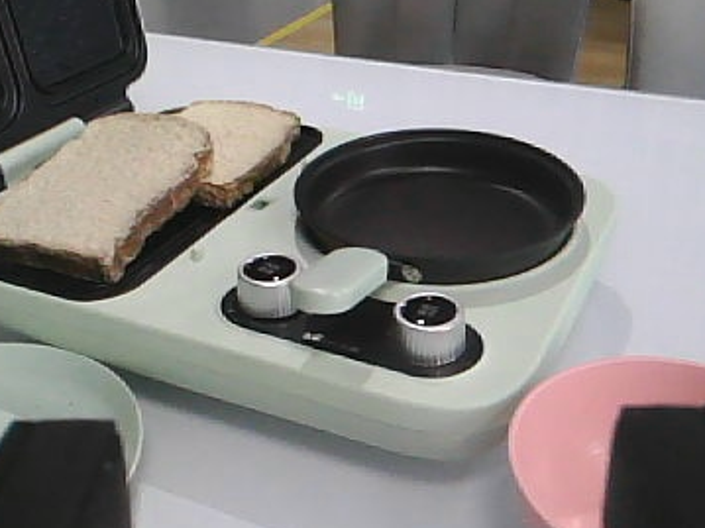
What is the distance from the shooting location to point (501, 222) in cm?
55.6

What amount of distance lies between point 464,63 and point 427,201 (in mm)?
1339

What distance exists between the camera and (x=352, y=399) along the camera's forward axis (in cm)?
42.7

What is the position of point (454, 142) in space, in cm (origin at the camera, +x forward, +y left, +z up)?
(61.0, -6.5, 7.7)

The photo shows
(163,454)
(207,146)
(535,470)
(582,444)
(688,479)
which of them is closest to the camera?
(688,479)

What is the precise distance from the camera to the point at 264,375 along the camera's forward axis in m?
0.446

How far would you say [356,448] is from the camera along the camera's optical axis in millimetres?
475

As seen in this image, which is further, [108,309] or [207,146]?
[207,146]

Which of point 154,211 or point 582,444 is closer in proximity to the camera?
point 582,444

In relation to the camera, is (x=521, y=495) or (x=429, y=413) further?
(x=429, y=413)

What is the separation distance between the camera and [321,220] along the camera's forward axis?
20.59 inches

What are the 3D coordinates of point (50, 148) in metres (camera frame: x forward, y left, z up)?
(0.636, 0.200, 0.077)

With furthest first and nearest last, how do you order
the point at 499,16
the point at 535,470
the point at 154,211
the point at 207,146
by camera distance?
the point at 499,16, the point at 207,146, the point at 154,211, the point at 535,470

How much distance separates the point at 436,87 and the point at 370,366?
524 mm

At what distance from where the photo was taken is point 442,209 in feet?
1.879

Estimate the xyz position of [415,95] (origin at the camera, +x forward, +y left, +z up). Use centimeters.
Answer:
(89.5, -5.9, 15.7)

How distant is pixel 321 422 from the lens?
0.448 m

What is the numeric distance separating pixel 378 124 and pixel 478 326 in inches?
15.82

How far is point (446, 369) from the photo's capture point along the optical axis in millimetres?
429

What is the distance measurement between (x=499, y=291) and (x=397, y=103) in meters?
0.426

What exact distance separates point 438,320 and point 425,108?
0.461 meters

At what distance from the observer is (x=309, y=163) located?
58.1cm

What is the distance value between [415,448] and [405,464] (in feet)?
0.131
